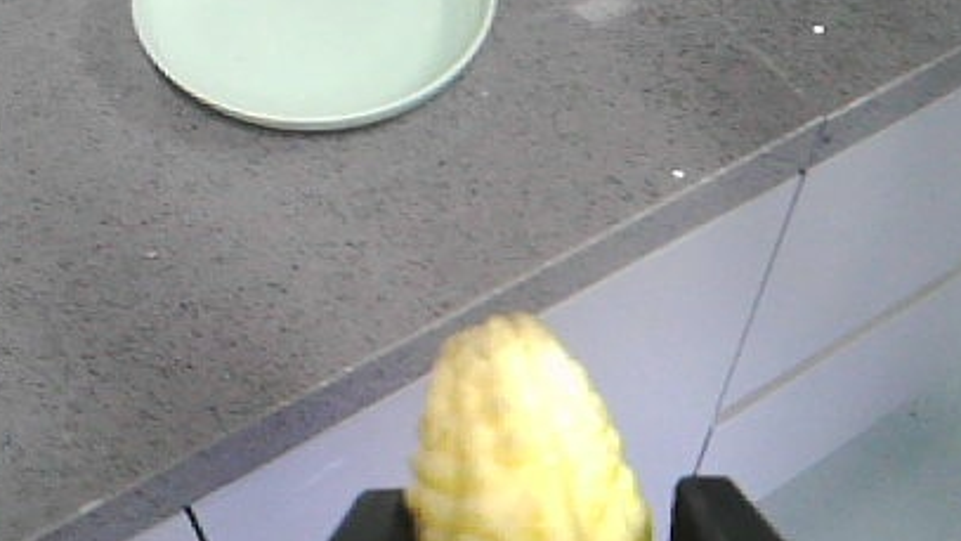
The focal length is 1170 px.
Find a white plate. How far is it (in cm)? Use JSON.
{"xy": [310, 1], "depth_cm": 65.9}
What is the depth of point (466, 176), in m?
0.600
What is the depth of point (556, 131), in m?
0.620
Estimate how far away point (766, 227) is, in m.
0.712
